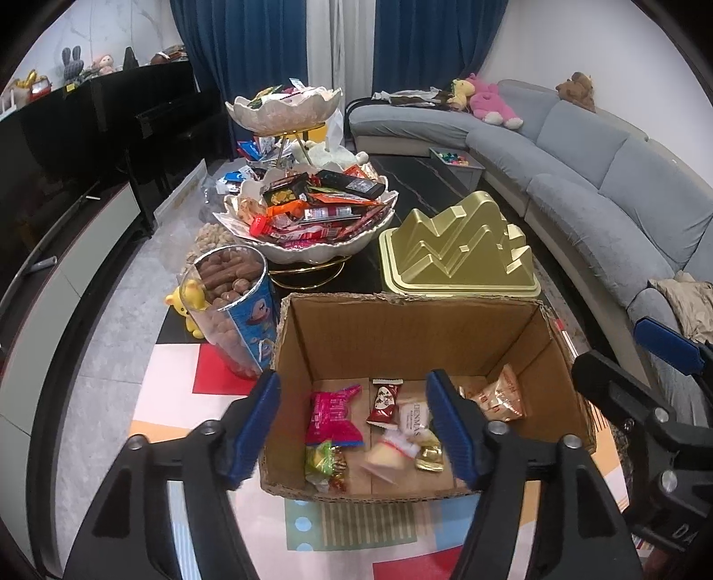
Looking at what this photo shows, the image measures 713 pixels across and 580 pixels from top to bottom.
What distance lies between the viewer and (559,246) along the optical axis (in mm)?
867

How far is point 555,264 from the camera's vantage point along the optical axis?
1090 mm

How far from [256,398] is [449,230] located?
25.6 cm

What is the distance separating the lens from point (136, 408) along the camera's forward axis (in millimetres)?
280

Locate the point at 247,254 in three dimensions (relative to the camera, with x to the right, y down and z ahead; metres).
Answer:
(-0.115, -0.053, 0.279)

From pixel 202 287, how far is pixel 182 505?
26.4cm

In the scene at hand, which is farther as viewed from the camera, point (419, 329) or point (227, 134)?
point (227, 134)

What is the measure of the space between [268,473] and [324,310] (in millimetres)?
134

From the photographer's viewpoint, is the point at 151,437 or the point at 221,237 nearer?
the point at 151,437

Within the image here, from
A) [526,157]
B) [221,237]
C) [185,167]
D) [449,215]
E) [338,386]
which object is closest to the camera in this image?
[449,215]

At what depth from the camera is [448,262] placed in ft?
0.933

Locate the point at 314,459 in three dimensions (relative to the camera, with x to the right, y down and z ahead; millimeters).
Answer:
(-37, 149, 230)

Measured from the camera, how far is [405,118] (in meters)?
1.400

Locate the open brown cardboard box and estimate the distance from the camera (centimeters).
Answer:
[415, 330], 24.4 centimeters

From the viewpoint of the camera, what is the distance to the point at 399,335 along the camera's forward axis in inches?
9.79

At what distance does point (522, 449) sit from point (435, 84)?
2.737 m

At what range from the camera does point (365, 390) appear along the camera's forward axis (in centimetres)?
30.4

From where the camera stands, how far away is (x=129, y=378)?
71.9 cm
